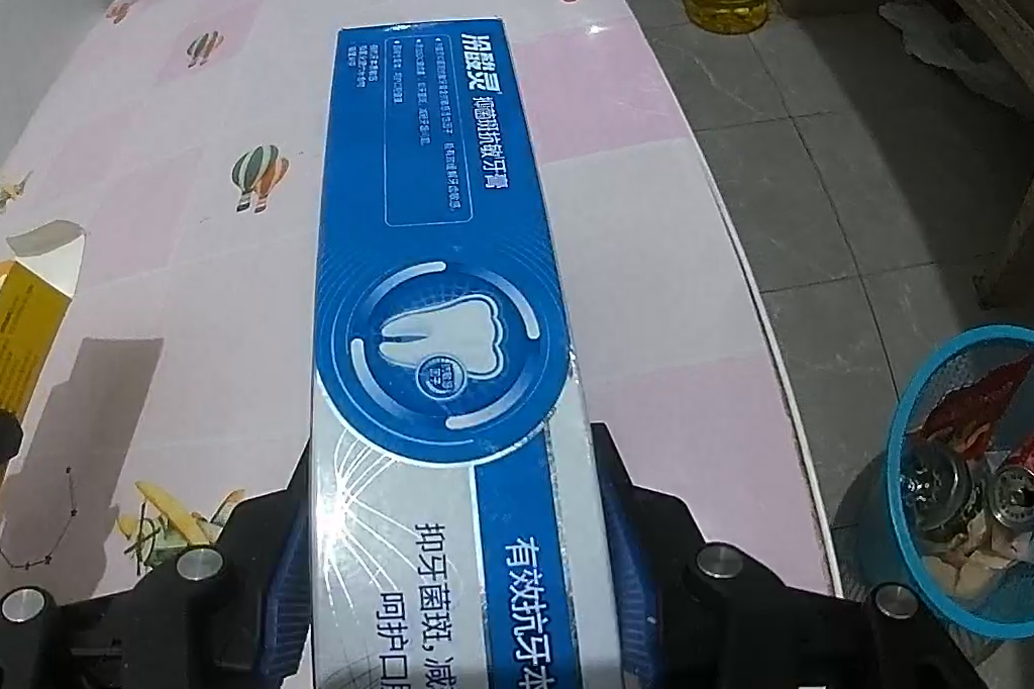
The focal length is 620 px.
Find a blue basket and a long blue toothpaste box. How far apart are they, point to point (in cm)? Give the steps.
Blue basket: pixel (957, 363), depth ≈ 38.0 cm
Long blue toothpaste box: pixel (463, 627), depth ≈ 7.9 cm
Offset in the image plane ≈ 40.7 cm
Depth offset = 38.0 − 7.9 = 30.1 cm
Total distance = √(offset in the image plane² + depth offset²) = √(40.7² + 30.1²) = 50.6 cm
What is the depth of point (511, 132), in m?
0.129
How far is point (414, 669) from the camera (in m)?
0.076
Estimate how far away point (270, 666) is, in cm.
6.4
